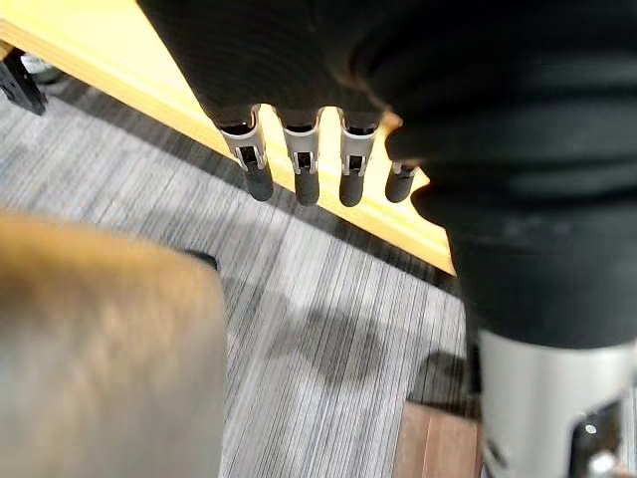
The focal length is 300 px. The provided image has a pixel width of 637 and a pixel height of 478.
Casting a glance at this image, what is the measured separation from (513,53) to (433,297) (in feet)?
2.18

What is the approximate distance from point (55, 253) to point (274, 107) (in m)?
0.11

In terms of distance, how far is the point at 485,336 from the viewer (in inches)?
2.92

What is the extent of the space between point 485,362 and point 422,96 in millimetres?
65

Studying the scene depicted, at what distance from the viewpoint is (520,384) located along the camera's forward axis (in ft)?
0.23

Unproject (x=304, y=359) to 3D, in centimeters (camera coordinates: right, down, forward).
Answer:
(-4.0, 19.5, 52.0)

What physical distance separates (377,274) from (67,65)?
1.906ft

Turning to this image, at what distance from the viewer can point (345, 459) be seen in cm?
50.3

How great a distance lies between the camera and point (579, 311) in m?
0.06

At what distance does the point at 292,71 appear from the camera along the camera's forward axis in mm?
71

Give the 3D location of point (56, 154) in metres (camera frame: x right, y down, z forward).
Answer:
(-0.416, -0.141, 0.462)

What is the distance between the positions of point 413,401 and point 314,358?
0.725 ft

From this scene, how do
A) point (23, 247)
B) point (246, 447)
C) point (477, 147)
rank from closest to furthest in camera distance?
point (477, 147) → point (23, 247) → point (246, 447)

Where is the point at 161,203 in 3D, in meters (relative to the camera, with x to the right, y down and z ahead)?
(-0.272, -0.071, 0.497)

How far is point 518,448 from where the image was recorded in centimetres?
7.6

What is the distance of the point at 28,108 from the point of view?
1.516 ft

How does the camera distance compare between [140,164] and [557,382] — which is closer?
[557,382]

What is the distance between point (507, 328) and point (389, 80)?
0.06 meters

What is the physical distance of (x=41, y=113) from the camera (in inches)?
18.42

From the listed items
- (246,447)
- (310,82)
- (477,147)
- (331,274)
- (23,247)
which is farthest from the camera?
(331,274)

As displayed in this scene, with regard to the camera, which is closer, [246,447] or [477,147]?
[477,147]

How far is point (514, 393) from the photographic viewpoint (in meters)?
0.07

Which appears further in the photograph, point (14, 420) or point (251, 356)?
point (251, 356)
